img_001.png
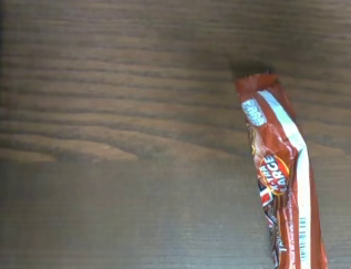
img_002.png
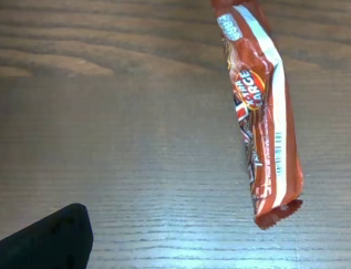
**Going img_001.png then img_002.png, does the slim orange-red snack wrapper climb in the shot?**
Yes

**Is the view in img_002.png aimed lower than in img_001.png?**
Yes

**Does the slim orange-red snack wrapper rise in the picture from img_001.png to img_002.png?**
Yes

